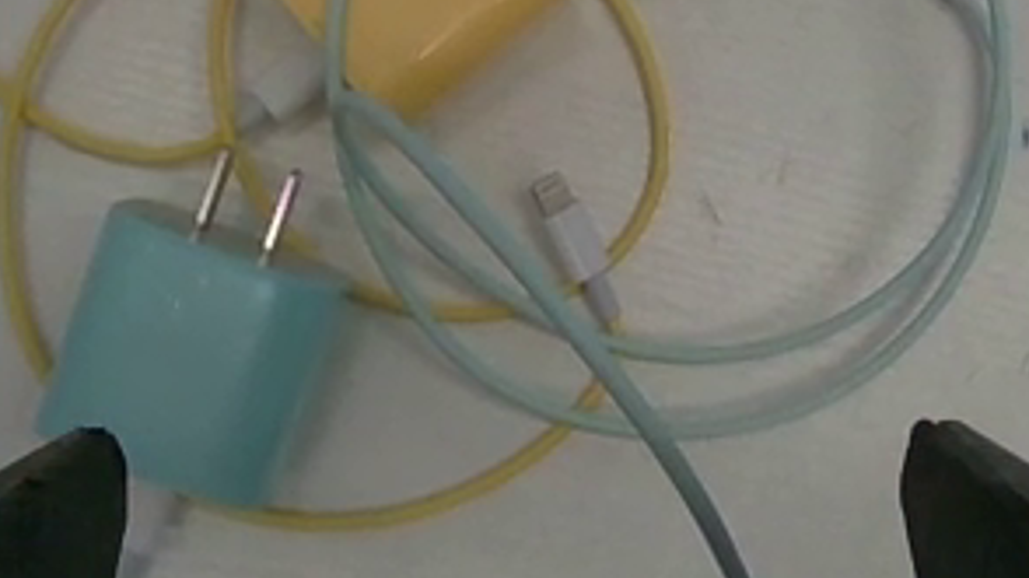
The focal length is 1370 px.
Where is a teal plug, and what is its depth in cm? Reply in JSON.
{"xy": [201, 341], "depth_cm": 23.0}
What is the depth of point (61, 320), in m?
0.255
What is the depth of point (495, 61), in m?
0.269
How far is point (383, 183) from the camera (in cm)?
26.0
